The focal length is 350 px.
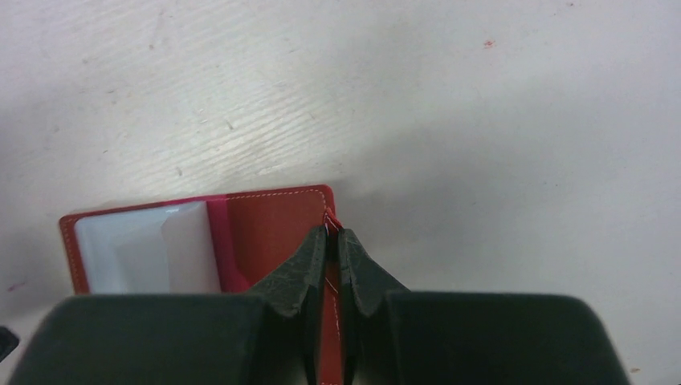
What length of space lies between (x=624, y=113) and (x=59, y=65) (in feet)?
1.015

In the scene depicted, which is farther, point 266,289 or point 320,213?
point 320,213

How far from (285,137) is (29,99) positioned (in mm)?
143

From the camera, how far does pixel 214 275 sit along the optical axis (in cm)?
19.8

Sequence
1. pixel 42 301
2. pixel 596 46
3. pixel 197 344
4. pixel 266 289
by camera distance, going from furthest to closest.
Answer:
pixel 42 301, pixel 596 46, pixel 266 289, pixel 197 344

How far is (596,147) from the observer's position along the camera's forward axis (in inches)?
7.51

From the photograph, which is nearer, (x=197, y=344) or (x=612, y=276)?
(x=197, y=344)

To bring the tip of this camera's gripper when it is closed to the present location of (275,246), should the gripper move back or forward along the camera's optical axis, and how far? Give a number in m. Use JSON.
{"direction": "forward", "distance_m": 0.046}

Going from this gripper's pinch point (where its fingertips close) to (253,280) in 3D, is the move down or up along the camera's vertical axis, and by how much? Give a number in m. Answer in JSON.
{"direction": "down", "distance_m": 0.032}

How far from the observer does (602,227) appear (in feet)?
0.644

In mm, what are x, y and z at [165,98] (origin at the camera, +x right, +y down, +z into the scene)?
(-94, -51, 189)

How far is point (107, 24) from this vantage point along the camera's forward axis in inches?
7.27

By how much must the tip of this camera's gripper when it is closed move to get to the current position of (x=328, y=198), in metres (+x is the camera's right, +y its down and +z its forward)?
(-0.002, -0.015, 0.044)

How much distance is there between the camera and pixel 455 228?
197 mm

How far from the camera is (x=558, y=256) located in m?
0.199

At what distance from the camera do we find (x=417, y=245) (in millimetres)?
199

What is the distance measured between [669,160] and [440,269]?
14.0 cm

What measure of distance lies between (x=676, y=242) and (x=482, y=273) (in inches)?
4.41

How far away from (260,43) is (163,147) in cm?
7.8

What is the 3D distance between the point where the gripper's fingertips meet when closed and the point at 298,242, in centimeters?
5.0

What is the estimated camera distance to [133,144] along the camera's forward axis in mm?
193

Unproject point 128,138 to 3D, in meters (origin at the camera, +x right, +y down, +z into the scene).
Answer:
(-0.116, -0.030, 0.192)

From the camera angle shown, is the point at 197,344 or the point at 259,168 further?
the point at 259,168

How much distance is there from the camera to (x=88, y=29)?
7.28 inches

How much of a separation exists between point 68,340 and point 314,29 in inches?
7.23

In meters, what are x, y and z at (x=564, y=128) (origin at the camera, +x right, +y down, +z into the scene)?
(0.125, -0.035, 0.190)

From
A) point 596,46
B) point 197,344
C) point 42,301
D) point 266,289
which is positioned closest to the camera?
point 197,344
